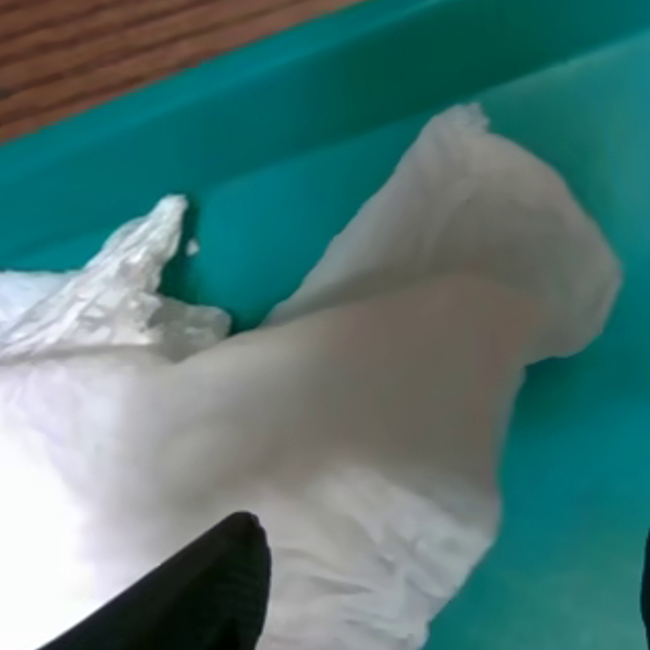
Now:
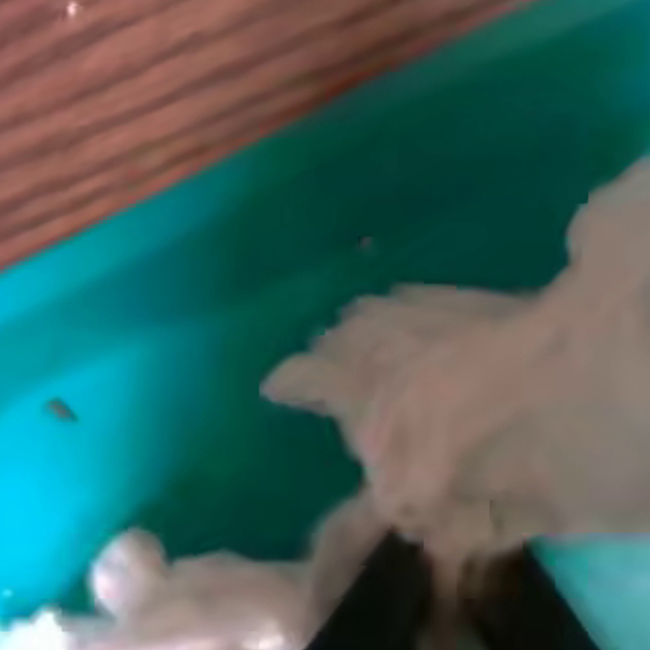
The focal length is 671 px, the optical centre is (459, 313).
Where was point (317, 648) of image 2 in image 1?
on the gripper
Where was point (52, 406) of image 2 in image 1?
out of view
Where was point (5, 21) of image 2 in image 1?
out of view
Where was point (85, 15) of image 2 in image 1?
out of view
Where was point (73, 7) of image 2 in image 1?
out of view
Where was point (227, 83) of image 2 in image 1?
out of view
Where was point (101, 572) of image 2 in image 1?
out of view
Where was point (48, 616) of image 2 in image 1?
out of view
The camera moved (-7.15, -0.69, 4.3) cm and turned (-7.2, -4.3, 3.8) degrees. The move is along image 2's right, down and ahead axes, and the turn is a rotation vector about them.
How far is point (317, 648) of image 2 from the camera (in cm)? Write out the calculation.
Same point in image 1: it moves with the camera, so can't triangulate
Estimated depth ≈ 5.9 cm
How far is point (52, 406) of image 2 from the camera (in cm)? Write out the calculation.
Same point in image 1: out of view, so can't triangulate
Estimated depth ≈ 10.0 cm
